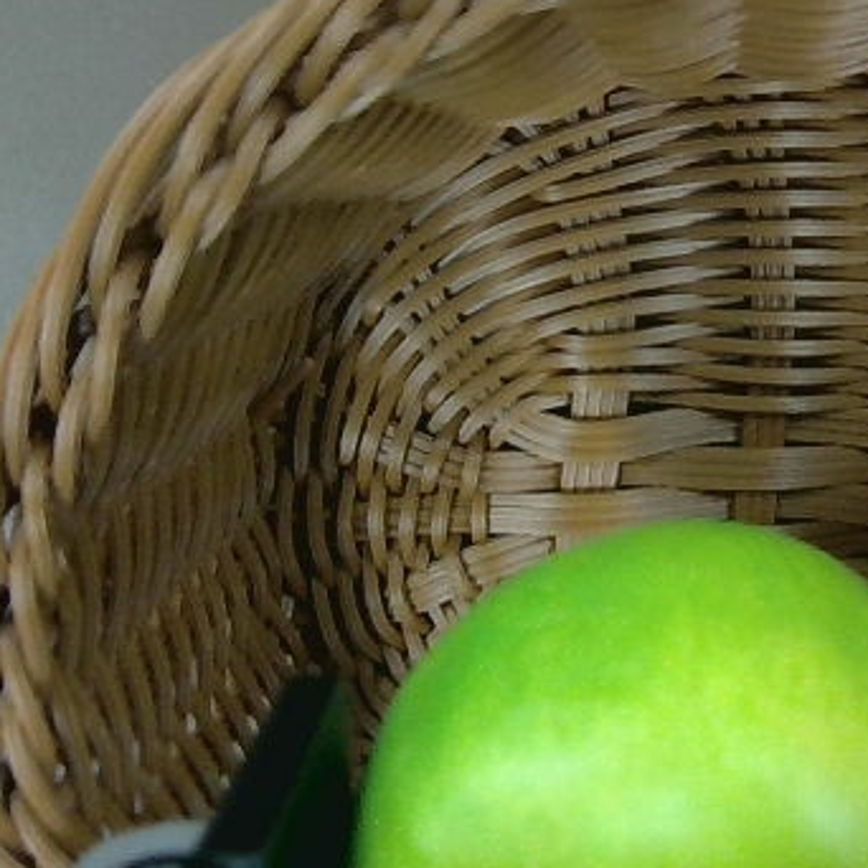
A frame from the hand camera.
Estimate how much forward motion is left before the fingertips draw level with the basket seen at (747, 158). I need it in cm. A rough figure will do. Still 6 centimeters.
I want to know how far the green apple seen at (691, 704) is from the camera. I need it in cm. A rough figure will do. Close to 13 centimeters.
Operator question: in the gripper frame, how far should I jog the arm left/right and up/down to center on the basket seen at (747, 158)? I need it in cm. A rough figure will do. The gripper should go 2 centimeters right and 7 centimeters up.
